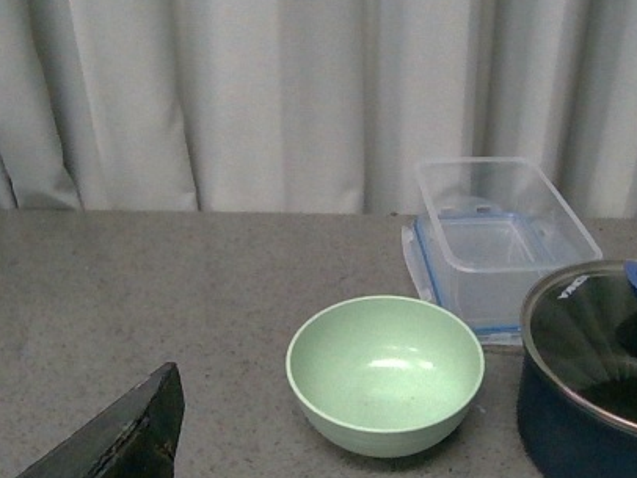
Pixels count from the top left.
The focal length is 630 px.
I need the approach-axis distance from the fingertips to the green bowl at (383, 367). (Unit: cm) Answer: 28.9
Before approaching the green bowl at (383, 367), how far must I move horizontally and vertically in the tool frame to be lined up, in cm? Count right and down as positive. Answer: [-0.3, 25.5]
